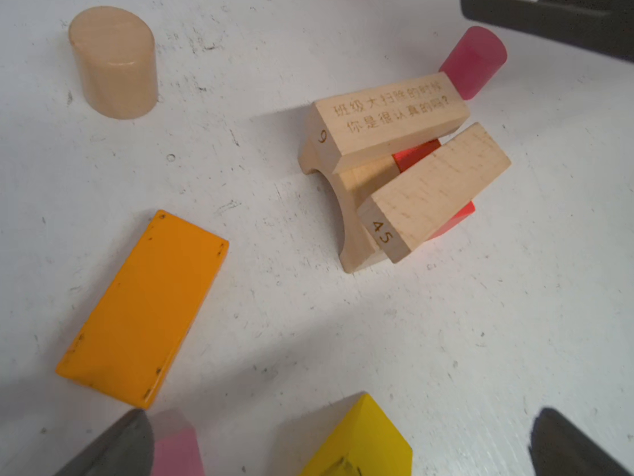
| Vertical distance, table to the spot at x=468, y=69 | 1.8 centimeters. |
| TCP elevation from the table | 5.2 centimeters. |
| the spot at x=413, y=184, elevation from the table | 4.2 centimeters. |
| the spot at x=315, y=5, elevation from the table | 0.0 centimeters. |
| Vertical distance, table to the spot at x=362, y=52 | 0.0 centimeters. |
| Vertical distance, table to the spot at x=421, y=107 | 4.3 centimeters. |
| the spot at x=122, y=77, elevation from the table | 2.4 centimeters. |
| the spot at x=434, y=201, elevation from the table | 4.2 centimeters. |
